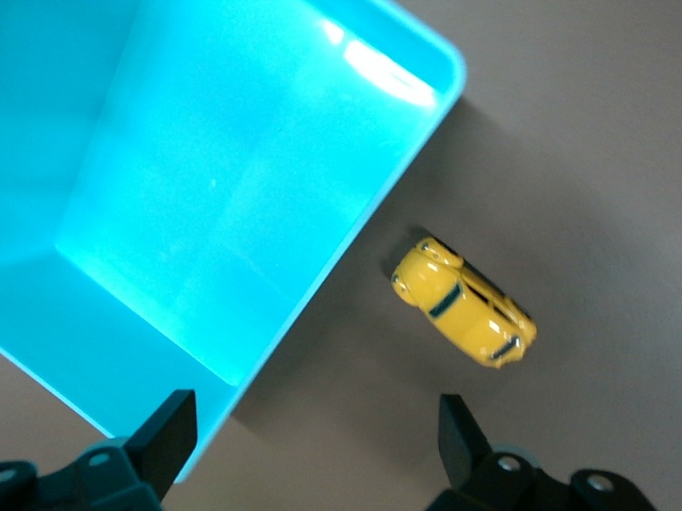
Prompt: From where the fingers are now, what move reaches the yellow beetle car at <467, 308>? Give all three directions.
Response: The fingertips will meet the yellow beetle car at <467, 308> after a gripper-frame move of 91 mm right, 21 mm up and 108 mm forward.

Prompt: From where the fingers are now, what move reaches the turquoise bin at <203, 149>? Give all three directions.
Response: The fingertips will meet the turquoise bin at <203, 149> after a gripper-frame move of 100 mm left, 134 mm up and 167 mm forward.

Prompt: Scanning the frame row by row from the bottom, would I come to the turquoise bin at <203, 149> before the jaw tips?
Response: No.

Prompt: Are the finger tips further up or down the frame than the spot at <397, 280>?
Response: In the frame, the finger tips appear further down.

